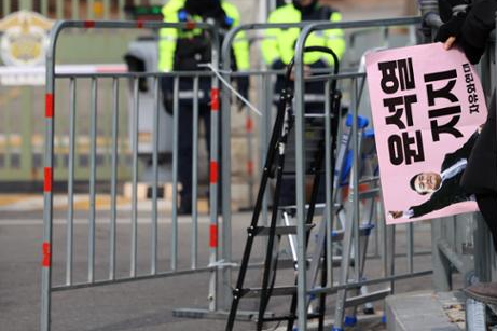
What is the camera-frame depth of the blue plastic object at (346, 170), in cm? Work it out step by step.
Edge pixels: (348, 150), (344, 185)
Physical size across the line of sight ≈ 17.2 cm
Size in the image = sqrt((348 - 344)^2 + (185 - 150)^2) = 35 px
Focal length ≈ 2480 px
Distance from the camera = focal length * physical size / size in the image = 2480 * 17.2 / 35 = 1218.7 cm
